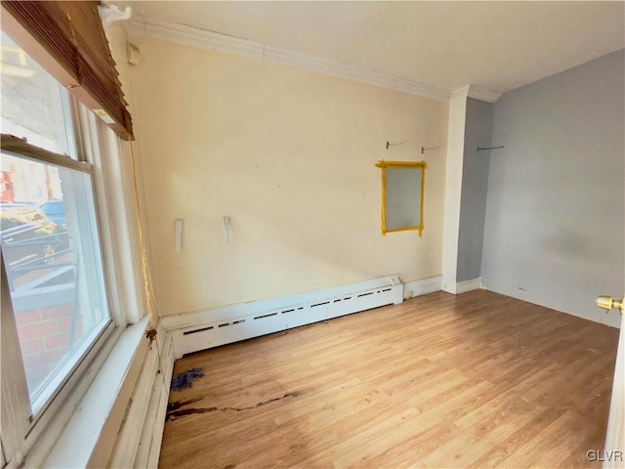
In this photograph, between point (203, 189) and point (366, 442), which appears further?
point (203, 189)

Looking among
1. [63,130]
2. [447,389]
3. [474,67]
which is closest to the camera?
[63,130]

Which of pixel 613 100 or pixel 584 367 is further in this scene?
pixel 613 100

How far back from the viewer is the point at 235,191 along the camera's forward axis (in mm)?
2285

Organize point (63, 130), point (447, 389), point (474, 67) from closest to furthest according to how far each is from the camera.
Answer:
1. point (63, 130)
2. point (447, 389)
3. point (474, 67)

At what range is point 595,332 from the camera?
2.42 meters

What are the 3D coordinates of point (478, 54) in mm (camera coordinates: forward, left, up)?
(2416, -1533, 1668)

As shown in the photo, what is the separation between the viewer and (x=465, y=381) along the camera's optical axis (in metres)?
1.82

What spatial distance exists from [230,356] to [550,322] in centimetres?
311

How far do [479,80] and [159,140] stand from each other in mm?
3345

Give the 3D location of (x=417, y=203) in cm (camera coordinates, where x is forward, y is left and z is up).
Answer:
(326, -131, 38)

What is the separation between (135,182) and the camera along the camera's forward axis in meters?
1.77

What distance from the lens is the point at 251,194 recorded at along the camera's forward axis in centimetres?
234

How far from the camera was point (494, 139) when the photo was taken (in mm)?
3361

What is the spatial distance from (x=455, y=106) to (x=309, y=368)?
3438mm

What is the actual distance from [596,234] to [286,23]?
11.3ft

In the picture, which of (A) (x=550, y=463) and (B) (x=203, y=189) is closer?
(A) (x=550, y=463)

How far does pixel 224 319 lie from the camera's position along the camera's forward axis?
2.30m

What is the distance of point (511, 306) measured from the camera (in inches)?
119

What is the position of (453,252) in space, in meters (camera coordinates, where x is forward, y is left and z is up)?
(3.42, -1.85, -0.24)

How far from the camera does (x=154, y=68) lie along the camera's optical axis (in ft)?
6.41

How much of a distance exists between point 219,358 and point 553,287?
3.58 m

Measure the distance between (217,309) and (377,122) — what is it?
251 centimetres
